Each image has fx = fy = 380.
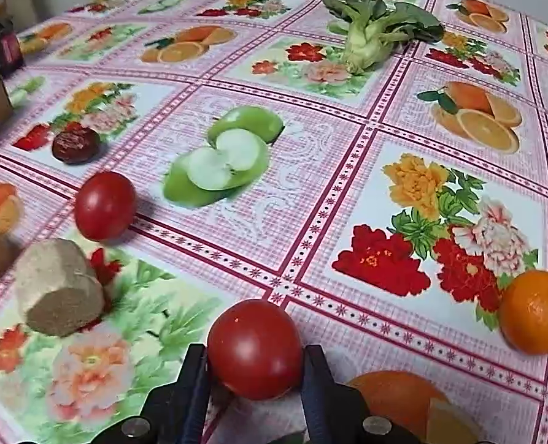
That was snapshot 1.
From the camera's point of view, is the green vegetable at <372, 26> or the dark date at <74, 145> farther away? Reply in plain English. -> Of the dark date at <74, 145> and the green vegetable at <372, 26>, the one with the larger depth is the green vegetable.
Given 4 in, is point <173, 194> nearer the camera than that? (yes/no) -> No
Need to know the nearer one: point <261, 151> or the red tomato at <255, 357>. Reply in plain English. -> From the camera's viewpoint, the closer of point <261, 151> and the red tomato at <255, 357> is the red tomato at <255, 357>.
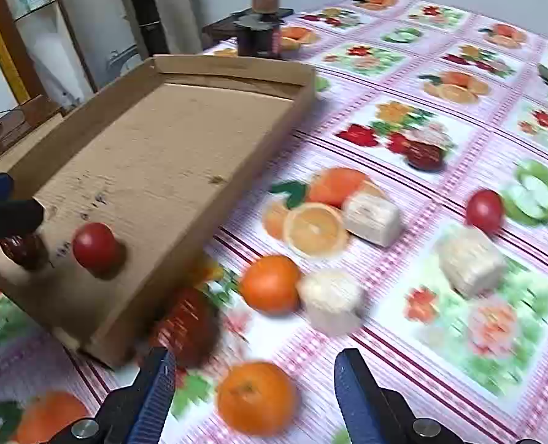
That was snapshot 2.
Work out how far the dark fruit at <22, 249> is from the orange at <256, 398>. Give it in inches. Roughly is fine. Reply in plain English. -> The vector from the dark fruit at <22, 249> to the orange at <256, 398> has a length of 8 in.
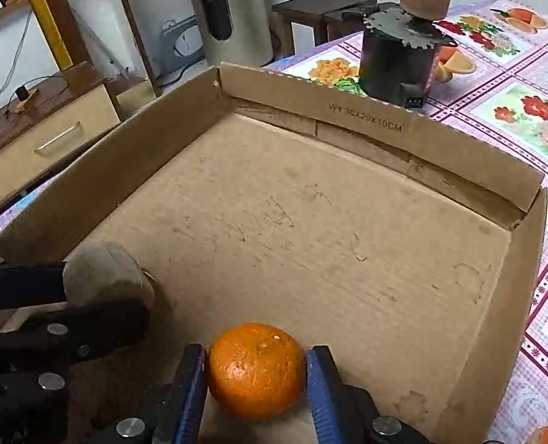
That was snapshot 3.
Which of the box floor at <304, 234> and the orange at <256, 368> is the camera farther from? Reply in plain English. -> Of the box floor at <304, 234> and the orange at <256, 368>, the more distant from the viewpoint is the box floor.
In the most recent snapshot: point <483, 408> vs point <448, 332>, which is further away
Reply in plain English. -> Between point <483, 408> and point <448, 332>, the object deeper in the scene is point <448, 332>.
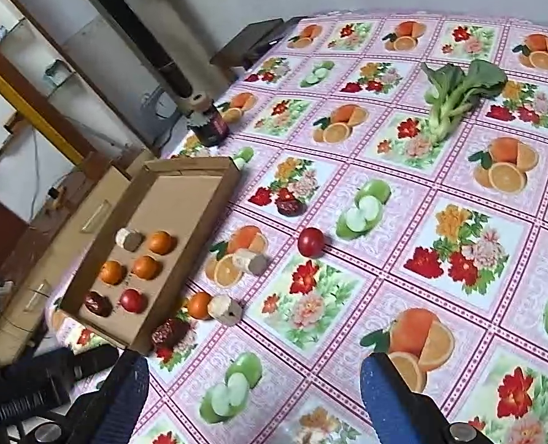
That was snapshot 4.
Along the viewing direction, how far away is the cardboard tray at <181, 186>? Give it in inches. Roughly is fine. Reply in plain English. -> The cardboard tray at <181, 186> lies at roughly 24 in from the camera.
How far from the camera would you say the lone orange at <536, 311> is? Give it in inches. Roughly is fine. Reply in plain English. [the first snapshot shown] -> The depth of the lone orange at <536, 311> is 4 in.
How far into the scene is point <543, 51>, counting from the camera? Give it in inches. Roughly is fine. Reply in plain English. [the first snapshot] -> The picture puts point <543, 51> at a depth of 12 in.
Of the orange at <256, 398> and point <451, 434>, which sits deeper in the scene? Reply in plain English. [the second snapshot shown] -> Of the orange at <256, 398> and point <451, 434>, the more distant from the viewpoint is the orange at <256, 398>.
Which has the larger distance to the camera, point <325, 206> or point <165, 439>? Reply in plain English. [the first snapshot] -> Of the two, point <325, 206> and point <165, 439>, the farther is point <325, 206>.
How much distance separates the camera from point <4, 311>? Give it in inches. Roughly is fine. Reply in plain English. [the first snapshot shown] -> In camera coordinates, point <4, 311> has a depth of 6 in.
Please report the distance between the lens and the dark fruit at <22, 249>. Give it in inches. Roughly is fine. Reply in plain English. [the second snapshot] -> The distance between the lens and the dark fruit at <22, 249> is 9 in.
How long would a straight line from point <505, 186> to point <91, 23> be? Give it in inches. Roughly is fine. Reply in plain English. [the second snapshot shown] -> The direct distance between point <505, 186> and point <91, 23> works out to 90 in.
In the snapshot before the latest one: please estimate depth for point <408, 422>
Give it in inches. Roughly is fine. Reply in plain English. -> Along the camera's viewing axis, point <408, 422> is 5 in out.
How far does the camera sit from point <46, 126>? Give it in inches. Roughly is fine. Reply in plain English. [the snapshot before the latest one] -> The range from the camera to point <46, 126> is 54 in.
